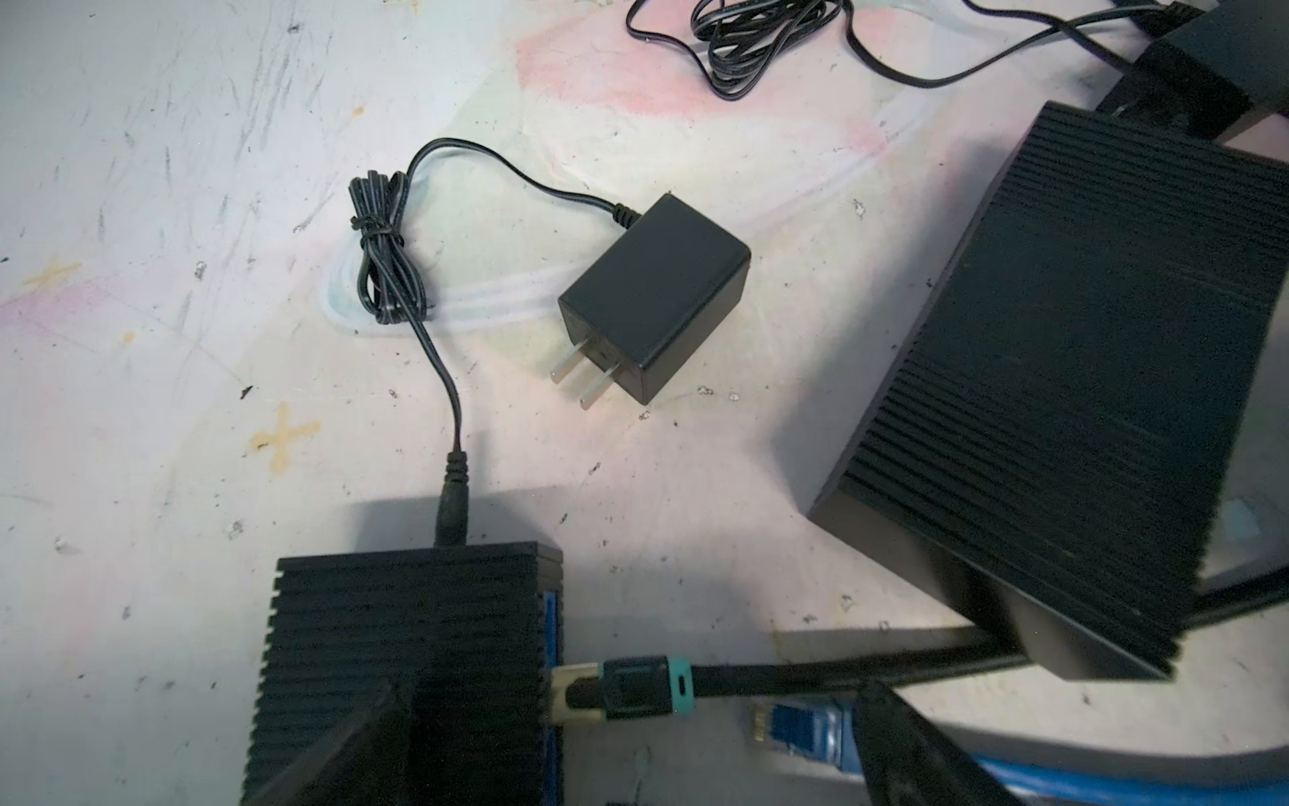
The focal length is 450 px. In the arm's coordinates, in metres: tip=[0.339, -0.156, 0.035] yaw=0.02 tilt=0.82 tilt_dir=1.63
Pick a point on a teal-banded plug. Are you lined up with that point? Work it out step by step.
Teal-banded plug: pixel (639, 687)
Spot straight below the gripper: (625, 694)
Gap right in the picture: about 0.003 m
Gap up in the picture: about 0.001 m
Picture right, in the arm's axes = (cos(yaw), sin(yaw)) = (cos(0.02), sin(0.02)) = (1.000, 0.020)
Picture up, in the arm's axes = (-sin(yaw), cos(yaw)) = (-0.020, 1.000)
Move = gap right * picture right + gap up * picture up = 0.003 * (1.000, 0.020) + 0.001 * (-0.020, 1.000) = (0.003, 0.001) m
Goal = tip + move = (0.339, -0.156) + (0.003, 0.001) = (0.342, -0.155) m
Distance to move = sqrt(0.003^2 + 0.001^2) = 0.003 m
Lined up (within 0.02 m)? 0.003 < 0.02, so yes
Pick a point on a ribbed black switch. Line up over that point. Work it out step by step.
Ribbed black switch: pixel (405, 629)
Spot straight below the gripper: (625, 694)
Gap right in the picture: about -0.051 m
Gap up in the picture: about 0.013 m
Picture right, in the arm's axes = (cos(yaw), sin(yaw)) = (cos(0.02), sin(0.02)) = (1.000, 0.020)
Picture up, in the arm's axes = (-sin(yaw), cos(yaw)) = (-0.020, 1.000)
Move = gap right * picture right + gap up * picture up = -0.051 * (1.000, 0.020) + 0.013 * (-0.020, 1.000) = (-0.051, 0.012) m
Goal = tip + move = (0.339, -0.156) + (-0.051, 0.012) = (0.288, -0.144) m
Distance to move = sqrt((-0.051)^2 + 0.012^2) = 0.052 m
Lined up before moving (within 0.02 m)? 0.052 >= 0.02, so no
